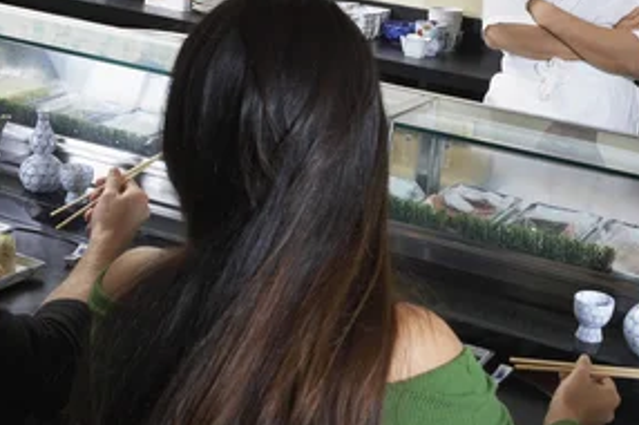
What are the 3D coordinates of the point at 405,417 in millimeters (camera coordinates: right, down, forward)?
(87, 205, 1184)

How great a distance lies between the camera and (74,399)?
1344 mm

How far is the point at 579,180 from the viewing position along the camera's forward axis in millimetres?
1945

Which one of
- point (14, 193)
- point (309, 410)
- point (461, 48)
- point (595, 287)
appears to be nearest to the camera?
point (309, 410)

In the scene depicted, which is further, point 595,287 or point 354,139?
point 595,287

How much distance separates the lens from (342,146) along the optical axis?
3.69 feet

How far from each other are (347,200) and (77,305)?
0.66 m

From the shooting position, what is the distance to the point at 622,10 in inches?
129

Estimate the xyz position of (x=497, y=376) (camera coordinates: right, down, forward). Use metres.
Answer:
(0.28, 0.26, 1.87)

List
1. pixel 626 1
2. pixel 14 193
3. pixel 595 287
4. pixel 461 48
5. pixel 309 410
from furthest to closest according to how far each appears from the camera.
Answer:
pixel 461 48 > pixel 626 1 > pixel 14 193 > pixel 595 287 > pixel 309 410

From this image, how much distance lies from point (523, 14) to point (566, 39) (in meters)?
0.16

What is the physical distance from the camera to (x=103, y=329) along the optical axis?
1292 mm

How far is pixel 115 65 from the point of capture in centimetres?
234

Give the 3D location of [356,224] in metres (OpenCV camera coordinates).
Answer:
(0.04, 0.01, 1.16)

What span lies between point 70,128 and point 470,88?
168 cm

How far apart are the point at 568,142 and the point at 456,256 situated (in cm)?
29

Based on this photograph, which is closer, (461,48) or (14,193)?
(14,193)

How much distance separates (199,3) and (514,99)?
152 cm

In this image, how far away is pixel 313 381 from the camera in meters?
1.12

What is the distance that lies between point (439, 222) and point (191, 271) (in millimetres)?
972

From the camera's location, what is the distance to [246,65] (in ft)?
3.62

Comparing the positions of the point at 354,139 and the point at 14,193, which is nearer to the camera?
the point at 354,139

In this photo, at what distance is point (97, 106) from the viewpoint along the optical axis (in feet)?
8.15
